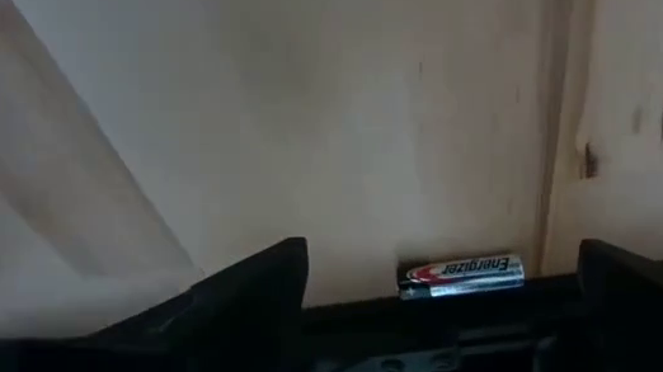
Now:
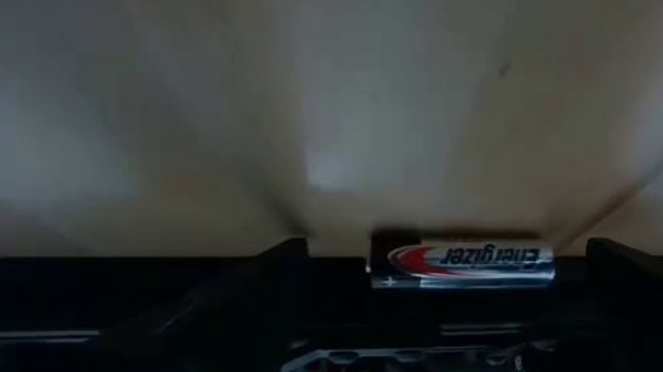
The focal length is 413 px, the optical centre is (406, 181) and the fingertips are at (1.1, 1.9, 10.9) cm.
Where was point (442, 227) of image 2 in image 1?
[444, 256]
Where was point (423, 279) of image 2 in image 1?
[431, 286]
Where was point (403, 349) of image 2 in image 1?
[436, 352]
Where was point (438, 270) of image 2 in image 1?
[441, 279]
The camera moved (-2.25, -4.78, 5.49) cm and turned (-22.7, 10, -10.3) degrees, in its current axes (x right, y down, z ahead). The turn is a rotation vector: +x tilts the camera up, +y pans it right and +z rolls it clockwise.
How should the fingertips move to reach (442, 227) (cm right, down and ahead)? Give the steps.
Same point in image 1: (444, 256)
Lens distortion: small
Without the rotation = (444, 256) rotated by (22.7, -10, 10.3) degrees = (372, 90)
Parallax in y = 90 − 227 = -137 px
Pixels from centre = 90 − 181 = -91 px
Depth = (focal length × move down − pixels from centre × move ahead) / parallax = (413 × (-4.78) − (-91) × 5.49) / (-137) = (-1974.14 − (-499.59)) / (-137) = -1474.55 / (-137) = 10.8 cm
Right of the camera = (x − centre x) × depth / focal length = (442 − 406) × 10.8 / 413 = 0.9 cm
Down from the camera = (y − centre y) × depth / focal length = (227 − 181) × 10.8 / 413 = 1.2 cm
Offset = (right, down, depth) − fingertips = (0.9, 1.2, 10.8) − (1.1, 1.9, 10.9) = (-0.2, -0.7, -0.1) cm
Between the fingers? yes
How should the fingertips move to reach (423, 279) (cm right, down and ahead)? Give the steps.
Same point in image 1: (431, 286)
Lens distortion: small
Without the rotation = (431, 286) rotated by (22.7, -10, 10.3) degrees = (354, 117)
Parallax in y = 117 − 279 = -162 px
Pixels from centre = 117 − 181 = -64 px
Depth = (focal length × move down − pixels from centre × move ahead) / parallax = (413 × (-4.78) − (-64) × 5.49) / (-162) = (-1974.14 − (-351.36)) / (-162) = -1622.78 / (-162) = 10.0 cm
Right of the camera = (x − centre x) × depth / focal length = (423 − 406) × 10.0 / 413 = 0.4 cm
Down from the camera = (y − centre y) × depth / focal length = (279 − 181) × 10.0 / 413 = 2.4 cm
Offset = (right, down, depth) − fingertips = (0.4, 2.4, 10.0) − (1.1, 1.9, 10.9) = (-0.7, 0.5, -0.9) cm
Between the fingers? yes
